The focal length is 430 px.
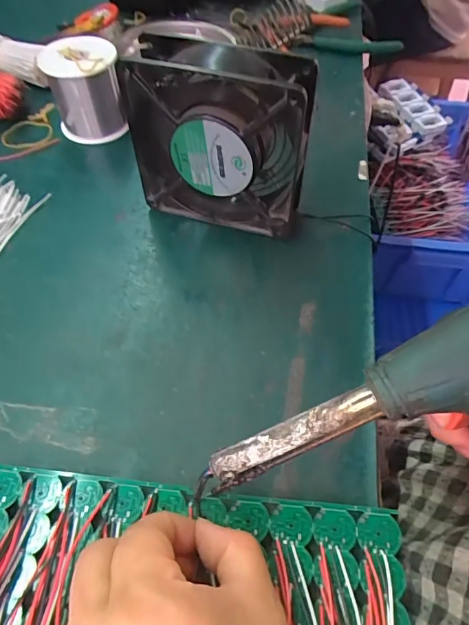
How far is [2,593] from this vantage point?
0.199 meters

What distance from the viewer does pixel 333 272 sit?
1.054 feet

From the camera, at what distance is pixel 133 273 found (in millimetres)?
321

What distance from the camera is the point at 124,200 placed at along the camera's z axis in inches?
14.36

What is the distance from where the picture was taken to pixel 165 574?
0.150 meters

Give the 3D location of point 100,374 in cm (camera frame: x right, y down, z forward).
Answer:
(-8.5, 3.9, 27.3)

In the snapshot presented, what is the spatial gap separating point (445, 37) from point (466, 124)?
0.869 ft

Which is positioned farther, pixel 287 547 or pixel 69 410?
pixel 69 410

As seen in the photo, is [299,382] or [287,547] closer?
[287,547]

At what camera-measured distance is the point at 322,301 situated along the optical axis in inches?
12.00

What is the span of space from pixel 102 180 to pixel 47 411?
215 mm

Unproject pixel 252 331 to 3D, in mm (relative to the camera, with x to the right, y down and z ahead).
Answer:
(12, 13, 293)

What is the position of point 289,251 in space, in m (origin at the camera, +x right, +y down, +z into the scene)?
(0.042, -0.047, 0.333)

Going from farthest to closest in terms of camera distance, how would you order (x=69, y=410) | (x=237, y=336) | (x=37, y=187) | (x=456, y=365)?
(x=37, y=187) > (x=237, y=336) > (x=69, y=410) > (x=456, y=365)

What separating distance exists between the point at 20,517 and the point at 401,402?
0.193 m

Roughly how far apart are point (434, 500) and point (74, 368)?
9.28 inches

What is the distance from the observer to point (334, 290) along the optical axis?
1.019 ft

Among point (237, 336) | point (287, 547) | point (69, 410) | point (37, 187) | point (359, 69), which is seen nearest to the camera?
point (287, 547)

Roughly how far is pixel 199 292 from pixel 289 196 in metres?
0.094

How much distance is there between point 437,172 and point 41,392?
958 millimetres

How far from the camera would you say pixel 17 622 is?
193 millimetres

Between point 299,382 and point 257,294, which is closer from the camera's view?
point 299,382

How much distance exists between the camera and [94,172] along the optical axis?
1.279 feet
